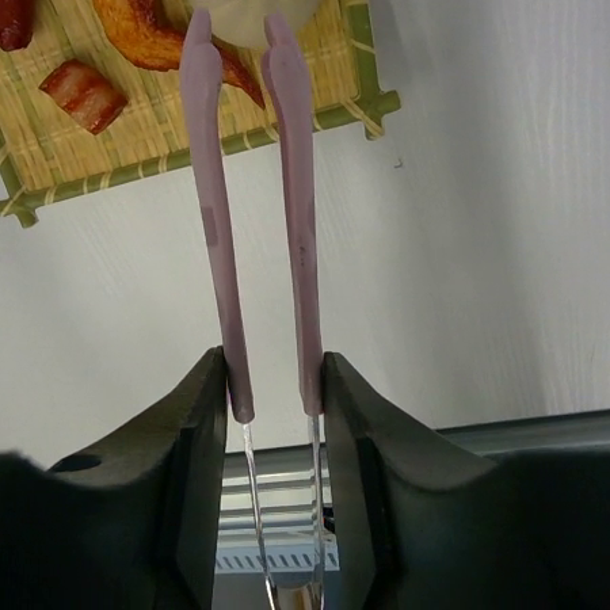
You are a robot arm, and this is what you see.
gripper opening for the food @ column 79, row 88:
33 mm
